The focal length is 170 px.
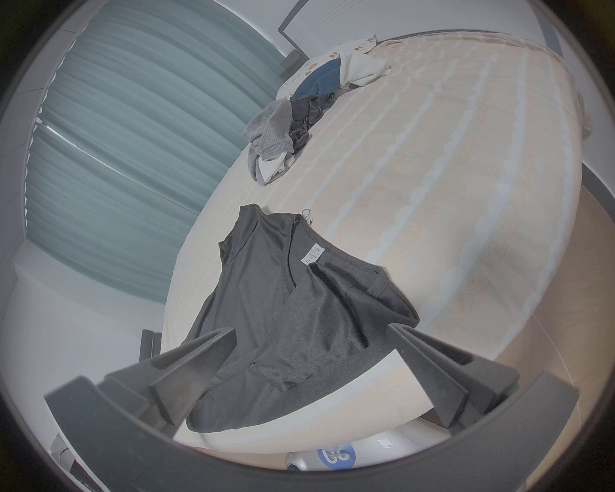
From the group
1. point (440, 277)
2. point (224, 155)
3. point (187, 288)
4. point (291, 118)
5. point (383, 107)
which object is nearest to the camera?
point (440, 277)

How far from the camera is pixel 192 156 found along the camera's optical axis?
1182mm

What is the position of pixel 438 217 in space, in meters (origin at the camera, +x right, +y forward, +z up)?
(0.130, 0.136, 0.029)

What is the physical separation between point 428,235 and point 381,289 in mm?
69

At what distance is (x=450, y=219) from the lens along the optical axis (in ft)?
0.415

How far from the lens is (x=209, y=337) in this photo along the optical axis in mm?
71

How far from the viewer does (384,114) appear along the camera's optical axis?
24.1 centimetres

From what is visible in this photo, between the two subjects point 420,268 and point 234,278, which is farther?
point 234,278

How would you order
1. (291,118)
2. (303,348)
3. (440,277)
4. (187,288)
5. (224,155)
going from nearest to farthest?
(440,277) → (303,348) → (291,118) → (187,288) → (224,155)

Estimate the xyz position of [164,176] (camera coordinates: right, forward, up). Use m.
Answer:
(-1.300, 1.156, 0.639)

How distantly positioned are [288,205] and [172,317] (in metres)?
0.891

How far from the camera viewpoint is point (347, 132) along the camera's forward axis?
0.963ft

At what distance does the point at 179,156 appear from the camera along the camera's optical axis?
3.690 feet

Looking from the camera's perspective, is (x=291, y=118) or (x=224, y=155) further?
(x=224, y=155)

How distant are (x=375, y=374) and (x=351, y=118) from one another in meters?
0.441

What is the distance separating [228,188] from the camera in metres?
0.804

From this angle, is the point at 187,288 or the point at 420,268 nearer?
the point at 420,268

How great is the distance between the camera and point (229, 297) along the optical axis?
1.079 ft

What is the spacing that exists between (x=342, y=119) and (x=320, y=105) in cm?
15.1

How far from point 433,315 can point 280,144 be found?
0.409m

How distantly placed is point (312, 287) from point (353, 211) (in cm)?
11.1

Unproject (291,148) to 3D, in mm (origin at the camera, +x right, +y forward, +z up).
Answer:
(-36, 361, 233)

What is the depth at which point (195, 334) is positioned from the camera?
0.374 m
